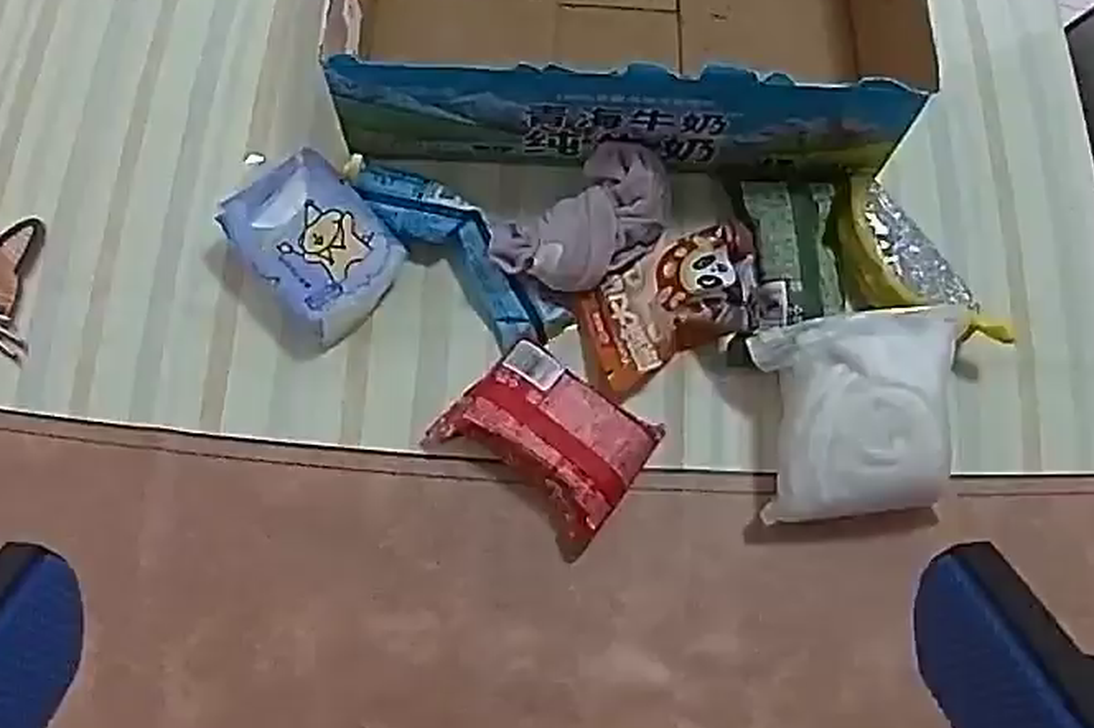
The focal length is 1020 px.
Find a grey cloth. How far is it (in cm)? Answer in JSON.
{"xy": [598, 213], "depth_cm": 57.8}
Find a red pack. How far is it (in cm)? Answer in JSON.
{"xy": [549, 435], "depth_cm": 54.2}
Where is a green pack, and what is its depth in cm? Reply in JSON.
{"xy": [788, 238], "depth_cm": 57.7}
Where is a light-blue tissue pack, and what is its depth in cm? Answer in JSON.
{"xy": [310, 249], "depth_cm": 58.6}
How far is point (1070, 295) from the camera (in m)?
0.594
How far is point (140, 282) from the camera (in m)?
0.601
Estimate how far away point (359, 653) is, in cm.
52.2
